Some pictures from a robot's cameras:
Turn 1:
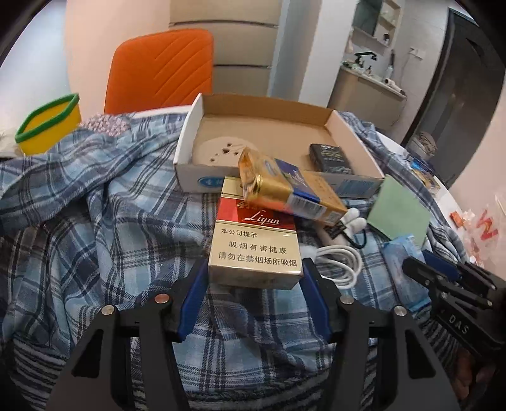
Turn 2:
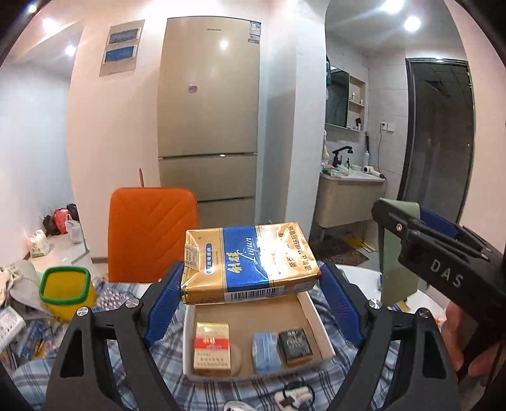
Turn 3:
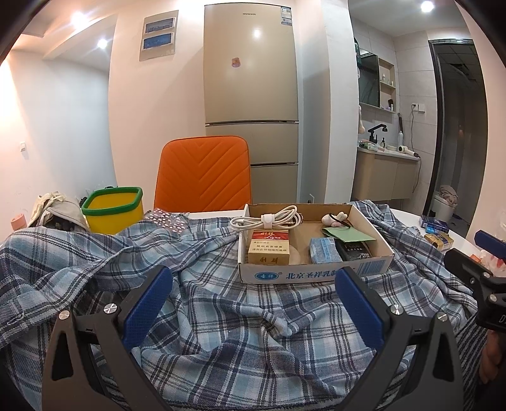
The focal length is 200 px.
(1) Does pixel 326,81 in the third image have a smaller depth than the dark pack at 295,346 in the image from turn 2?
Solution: no
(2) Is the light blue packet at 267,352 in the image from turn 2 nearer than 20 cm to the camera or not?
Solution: no
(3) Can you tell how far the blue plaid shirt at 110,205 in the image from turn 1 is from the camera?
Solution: around 15.7 cm
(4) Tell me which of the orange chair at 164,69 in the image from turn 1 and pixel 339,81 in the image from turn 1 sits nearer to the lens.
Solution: the orange chair at 164,69 in the image from turn 1
